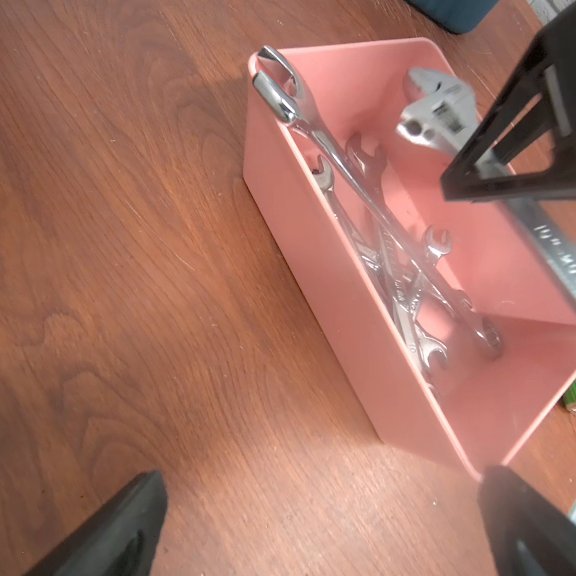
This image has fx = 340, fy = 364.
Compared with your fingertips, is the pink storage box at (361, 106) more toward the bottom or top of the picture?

top

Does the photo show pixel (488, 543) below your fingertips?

yes

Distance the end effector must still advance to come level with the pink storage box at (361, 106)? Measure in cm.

24.1 cm

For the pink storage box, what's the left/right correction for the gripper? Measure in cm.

right by 2.7 cm

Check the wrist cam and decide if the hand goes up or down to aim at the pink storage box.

up

